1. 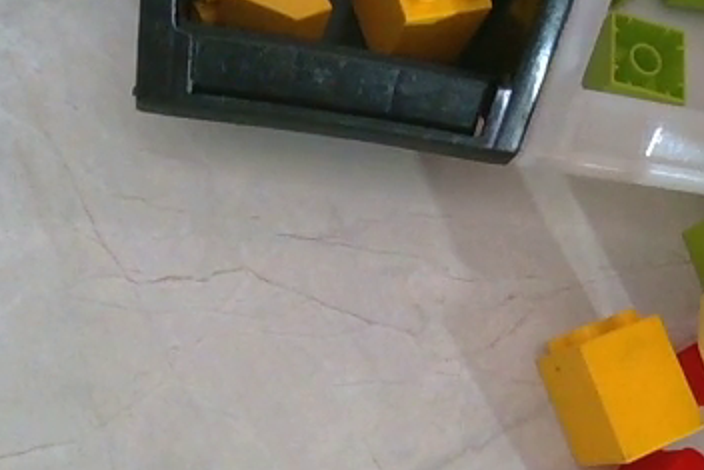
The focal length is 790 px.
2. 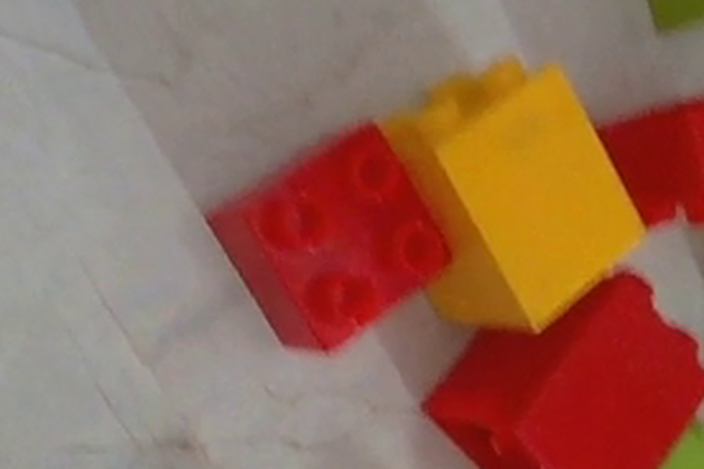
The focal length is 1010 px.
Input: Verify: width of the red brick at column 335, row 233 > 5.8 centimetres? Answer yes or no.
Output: no
